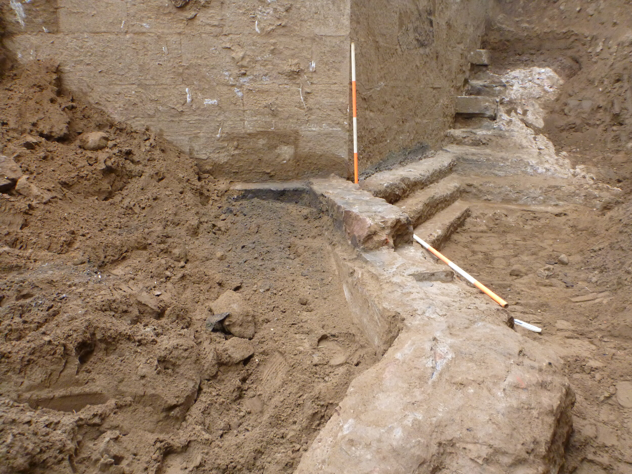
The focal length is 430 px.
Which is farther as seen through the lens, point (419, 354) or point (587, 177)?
point (587, 177)

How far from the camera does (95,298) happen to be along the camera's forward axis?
171 cm

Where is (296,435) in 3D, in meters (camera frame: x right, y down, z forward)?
(-0.07, 0.73, 1.59)

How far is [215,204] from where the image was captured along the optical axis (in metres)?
3.07

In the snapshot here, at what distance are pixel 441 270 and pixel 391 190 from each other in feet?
5.13

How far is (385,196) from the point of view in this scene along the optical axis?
3.59 m

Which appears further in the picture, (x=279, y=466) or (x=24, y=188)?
(x=24, y=188)

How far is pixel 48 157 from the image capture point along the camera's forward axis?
2.48 m

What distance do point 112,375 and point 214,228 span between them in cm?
142

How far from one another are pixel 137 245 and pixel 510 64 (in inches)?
226

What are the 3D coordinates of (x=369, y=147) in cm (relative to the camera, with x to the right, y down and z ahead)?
(50, -82, 394)

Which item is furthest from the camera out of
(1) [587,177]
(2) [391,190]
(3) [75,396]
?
(1) [587,177]

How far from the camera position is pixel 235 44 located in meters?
3.05

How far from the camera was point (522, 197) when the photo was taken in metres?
4.66

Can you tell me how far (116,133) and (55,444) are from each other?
226 centimetres

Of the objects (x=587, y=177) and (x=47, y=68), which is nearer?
(x=47, y=68)

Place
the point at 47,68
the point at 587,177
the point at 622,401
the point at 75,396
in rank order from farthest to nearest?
the point at 587,177, the point at 47,68, the point at 622,401, the point at 75,396

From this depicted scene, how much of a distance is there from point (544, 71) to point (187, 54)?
15.7 feet

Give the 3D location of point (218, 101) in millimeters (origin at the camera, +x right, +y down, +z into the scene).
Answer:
(-716, -989, 3135)

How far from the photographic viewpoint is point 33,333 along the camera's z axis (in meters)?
1.45

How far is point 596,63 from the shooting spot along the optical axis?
206 inches

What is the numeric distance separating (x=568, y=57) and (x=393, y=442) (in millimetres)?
6016

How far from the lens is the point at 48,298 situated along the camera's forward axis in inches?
63.4
